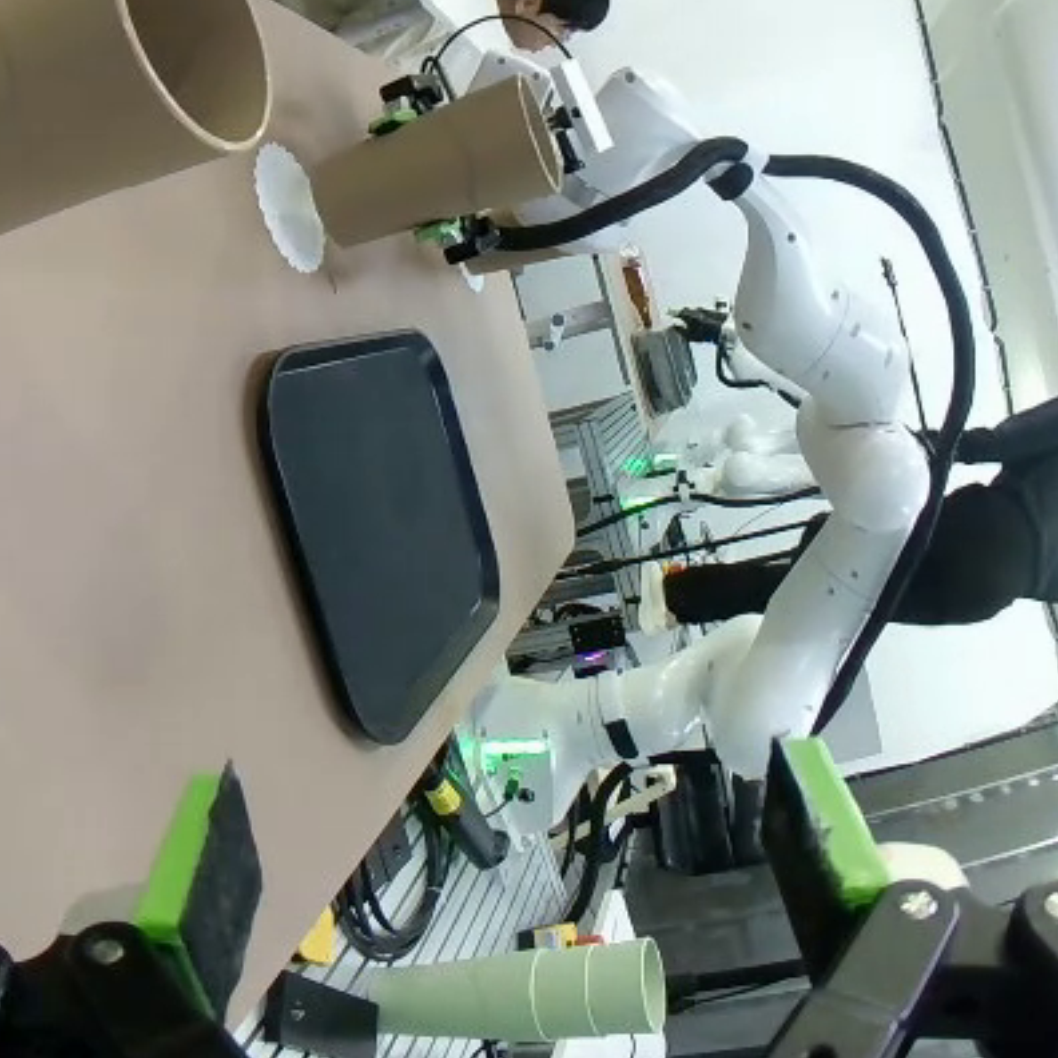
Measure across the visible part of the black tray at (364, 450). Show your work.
True span ≈ 26.4 cm
Edges: (334, 343), (434, 698)
Span in the image = √((434 − 334)² + (698 − 343)²) = 369 px
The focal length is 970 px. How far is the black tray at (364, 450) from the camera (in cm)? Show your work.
Depth = focal length × true span ÷ span in the image = 970 × 26.4 ÷ 369 = 69.4 cm
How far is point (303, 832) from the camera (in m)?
0.493
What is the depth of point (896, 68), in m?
3.186
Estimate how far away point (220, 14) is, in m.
0.289
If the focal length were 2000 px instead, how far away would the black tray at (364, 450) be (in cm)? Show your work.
Depth = focal length × true span ÷ span in the image = 2000 × 26.4 ÷ 369 = 143.1 cm
